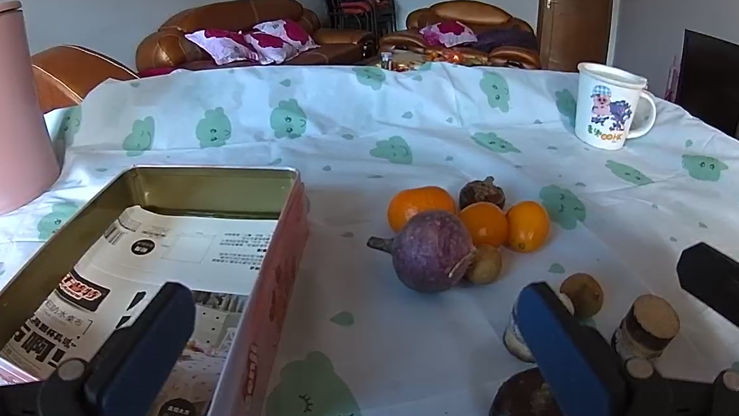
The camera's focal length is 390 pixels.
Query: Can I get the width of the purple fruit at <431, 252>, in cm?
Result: Something like 4.7 cm.
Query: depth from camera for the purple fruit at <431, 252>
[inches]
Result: Around 8.0 in.
